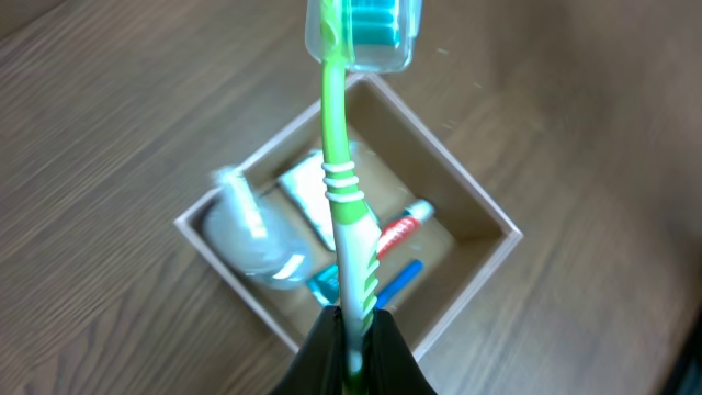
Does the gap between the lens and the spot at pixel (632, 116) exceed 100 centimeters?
no
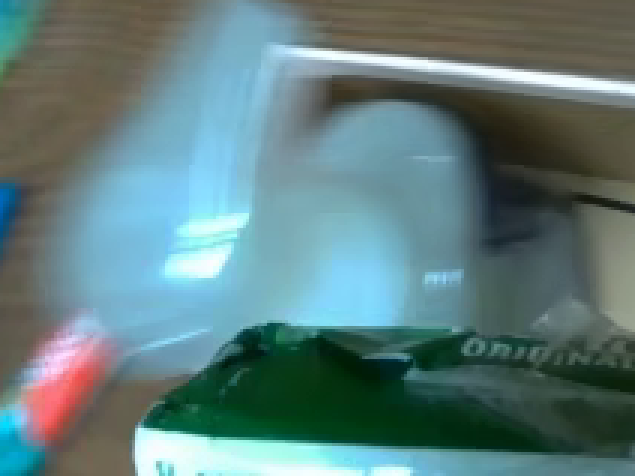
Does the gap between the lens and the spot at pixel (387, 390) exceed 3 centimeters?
yes
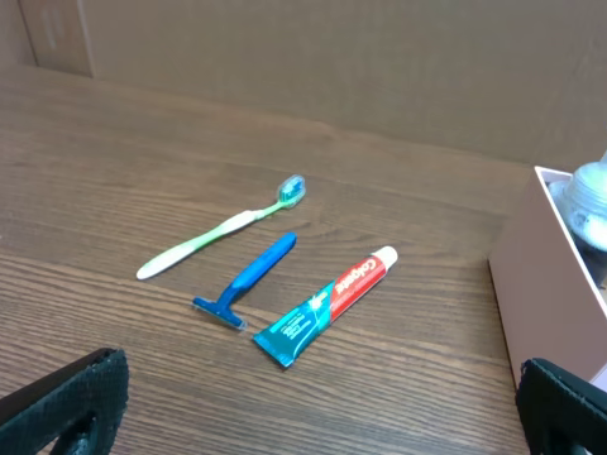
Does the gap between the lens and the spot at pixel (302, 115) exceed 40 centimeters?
yes
